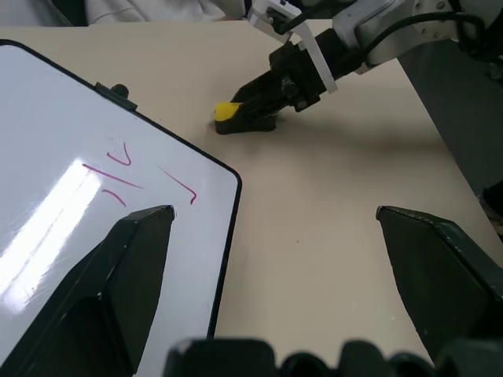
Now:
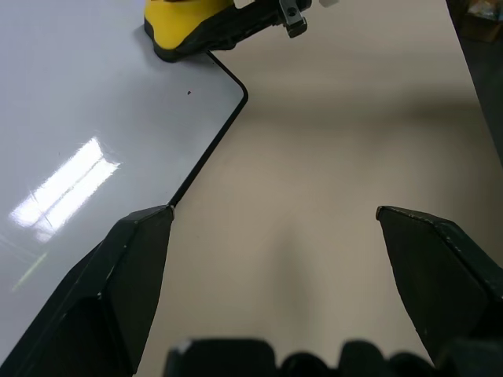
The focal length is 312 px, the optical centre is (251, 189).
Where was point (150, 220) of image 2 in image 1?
on the gripper
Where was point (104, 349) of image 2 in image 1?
on the gripper
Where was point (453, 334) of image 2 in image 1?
on the gripper
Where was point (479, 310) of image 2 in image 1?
on the gripper
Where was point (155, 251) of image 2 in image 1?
on the gripper
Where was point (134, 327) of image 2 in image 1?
on the gripper
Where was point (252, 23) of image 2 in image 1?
moved
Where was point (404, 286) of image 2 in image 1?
on the gripper
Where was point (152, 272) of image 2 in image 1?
on the gripper
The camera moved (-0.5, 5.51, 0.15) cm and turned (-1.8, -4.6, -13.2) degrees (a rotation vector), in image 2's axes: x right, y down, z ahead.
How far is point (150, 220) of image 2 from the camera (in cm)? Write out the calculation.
In image 1: it moves with the camera, so can't triangulate
Depth ≈ 8.1 cm
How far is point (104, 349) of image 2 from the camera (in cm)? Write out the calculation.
In image 1: it moves with the camera, so can't triangulate
Depth ≈ 6.3 cm
